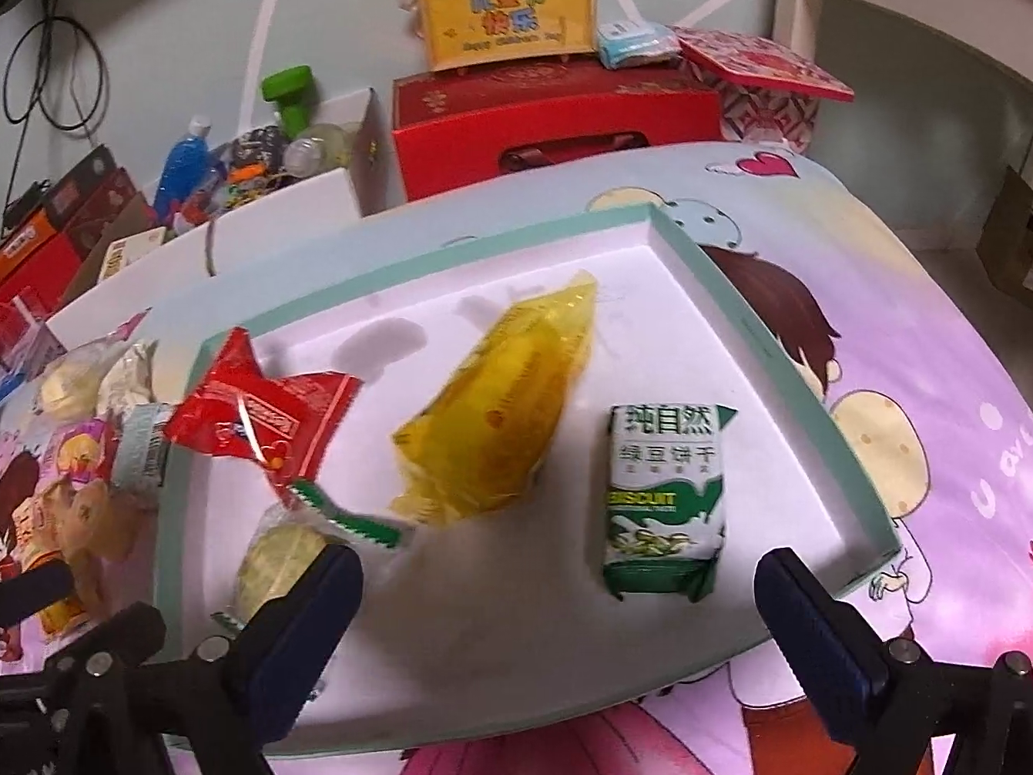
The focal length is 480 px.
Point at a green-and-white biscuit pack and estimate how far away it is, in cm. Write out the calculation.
Pixel: (662, 494)
Edge pixels: (605, 499), (724, 504)
Size in pixels = √((724 − 605)² + (504 − 499)²) = 119 px
True size ≈ 4.1 cm
Distance from the camera = focal length × true size / size in pixels = 480 × 4.1 / 119 = 16.5 cm
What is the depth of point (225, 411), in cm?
18.0
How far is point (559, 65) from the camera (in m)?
0.455
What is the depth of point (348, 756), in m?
0.133
